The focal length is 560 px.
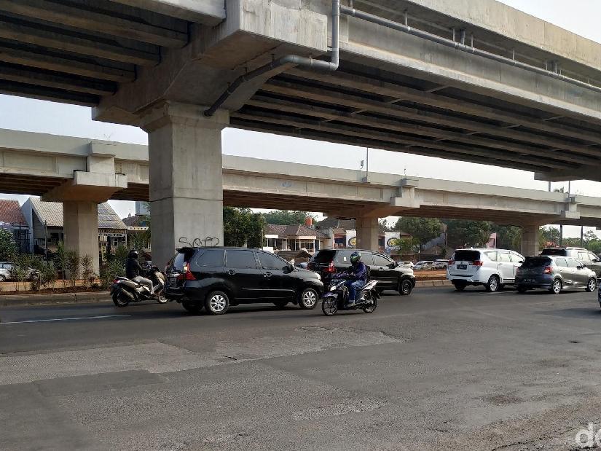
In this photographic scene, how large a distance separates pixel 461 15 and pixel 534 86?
5062 mm

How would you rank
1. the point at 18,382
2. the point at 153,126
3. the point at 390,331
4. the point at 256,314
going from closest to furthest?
1. the point at 18,382
2. the point at 390,331
3. the point at 256,314
4. the point at 153,126

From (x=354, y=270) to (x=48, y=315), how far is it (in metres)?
7.53

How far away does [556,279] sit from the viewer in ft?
66.5

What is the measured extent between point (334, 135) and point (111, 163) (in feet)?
43.7

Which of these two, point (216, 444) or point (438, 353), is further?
point (438, 353)

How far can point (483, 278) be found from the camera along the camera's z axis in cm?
2125

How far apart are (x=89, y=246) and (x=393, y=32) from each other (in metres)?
26.2

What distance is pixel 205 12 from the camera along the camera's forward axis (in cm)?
1291

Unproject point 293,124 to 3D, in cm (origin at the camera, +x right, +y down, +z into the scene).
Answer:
(-26, -405, 2247)

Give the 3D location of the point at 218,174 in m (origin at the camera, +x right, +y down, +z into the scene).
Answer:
(-2.69, -1.69, 18.50)

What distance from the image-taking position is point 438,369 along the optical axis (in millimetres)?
7467

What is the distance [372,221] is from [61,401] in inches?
1825

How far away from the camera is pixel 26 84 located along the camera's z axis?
59.5ft

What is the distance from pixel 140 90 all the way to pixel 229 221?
4438 cm

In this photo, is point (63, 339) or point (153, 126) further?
point (153, 126)

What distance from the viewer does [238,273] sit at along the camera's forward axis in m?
13.7

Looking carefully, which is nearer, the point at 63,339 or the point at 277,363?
the point at 277,363

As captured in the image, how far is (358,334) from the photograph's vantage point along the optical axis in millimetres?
10470

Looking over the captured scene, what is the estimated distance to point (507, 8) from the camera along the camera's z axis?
17246 millimetres

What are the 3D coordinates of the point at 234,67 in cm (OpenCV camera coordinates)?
(-186, -449, 1588)

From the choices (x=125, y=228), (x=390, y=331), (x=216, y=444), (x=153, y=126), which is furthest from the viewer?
(x=125, y=228)

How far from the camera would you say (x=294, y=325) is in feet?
38.1
